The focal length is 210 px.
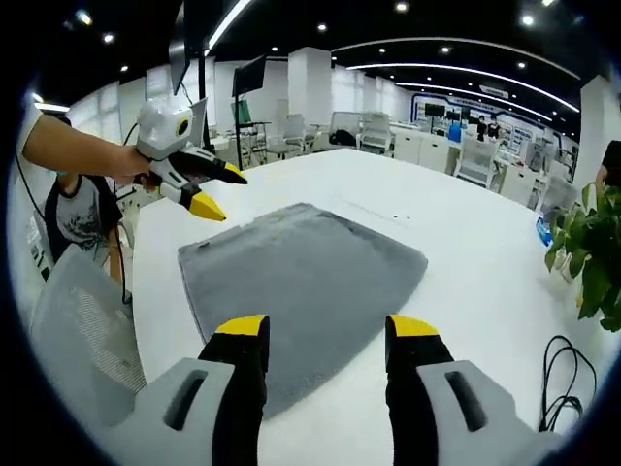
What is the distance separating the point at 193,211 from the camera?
0.220 meters

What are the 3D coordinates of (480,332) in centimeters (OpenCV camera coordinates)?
(23.4, 15.5, 20.2)

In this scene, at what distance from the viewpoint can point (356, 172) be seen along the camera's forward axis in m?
0.796

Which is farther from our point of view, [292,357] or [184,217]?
[184,217]

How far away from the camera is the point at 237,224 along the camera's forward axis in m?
0.466

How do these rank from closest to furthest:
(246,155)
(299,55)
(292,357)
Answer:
(292,357)
(246,155)
(299,55)

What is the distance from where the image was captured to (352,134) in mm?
2671

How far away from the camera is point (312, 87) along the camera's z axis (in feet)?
12.498

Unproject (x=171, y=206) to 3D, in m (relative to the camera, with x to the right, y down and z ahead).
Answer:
(-0.527, -0.072, 0.583)

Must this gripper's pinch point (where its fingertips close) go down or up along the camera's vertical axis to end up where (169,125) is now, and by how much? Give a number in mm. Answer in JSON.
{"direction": "up", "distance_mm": 186}

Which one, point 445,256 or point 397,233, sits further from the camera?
point 397,233

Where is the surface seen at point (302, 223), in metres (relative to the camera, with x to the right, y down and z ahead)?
(-0.042, -0.007, 0.464)

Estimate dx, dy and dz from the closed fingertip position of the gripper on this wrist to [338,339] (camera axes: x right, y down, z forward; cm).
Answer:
(1.0, 8.5, 10.2)

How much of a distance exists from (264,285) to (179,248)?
0.244 m

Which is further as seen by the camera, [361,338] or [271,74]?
[271,74]

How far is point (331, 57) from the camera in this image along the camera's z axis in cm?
369.5

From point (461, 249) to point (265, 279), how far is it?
0.400m

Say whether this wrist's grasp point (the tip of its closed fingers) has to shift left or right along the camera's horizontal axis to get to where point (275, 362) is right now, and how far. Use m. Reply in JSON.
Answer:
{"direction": "left", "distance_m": 0.065}

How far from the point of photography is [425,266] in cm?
33.2

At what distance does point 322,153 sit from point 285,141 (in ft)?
7.639

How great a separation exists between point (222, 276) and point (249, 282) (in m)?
0.056

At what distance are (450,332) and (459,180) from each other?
818 mm

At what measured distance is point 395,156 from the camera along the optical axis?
8.756 ft

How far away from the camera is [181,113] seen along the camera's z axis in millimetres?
199

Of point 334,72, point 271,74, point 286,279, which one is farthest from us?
point 334,72

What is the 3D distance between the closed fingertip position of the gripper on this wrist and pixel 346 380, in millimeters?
129

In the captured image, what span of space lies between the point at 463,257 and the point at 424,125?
603.5cm
